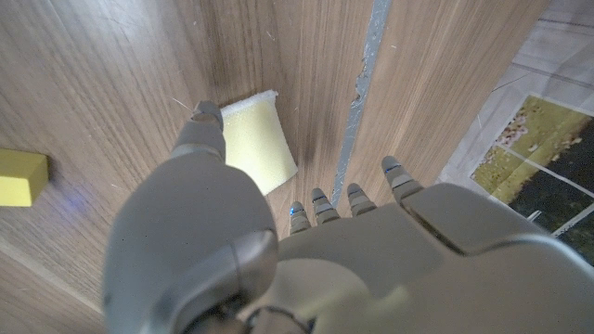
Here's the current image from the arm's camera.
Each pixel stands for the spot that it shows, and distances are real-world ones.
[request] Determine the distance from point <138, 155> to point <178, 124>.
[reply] 4 centimeters
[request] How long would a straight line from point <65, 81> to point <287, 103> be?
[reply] 16 centimeters
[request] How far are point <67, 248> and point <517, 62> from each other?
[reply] 60 centimeters
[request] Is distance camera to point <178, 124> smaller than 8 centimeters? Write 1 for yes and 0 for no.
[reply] 0
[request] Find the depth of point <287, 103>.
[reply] 21 centimeters
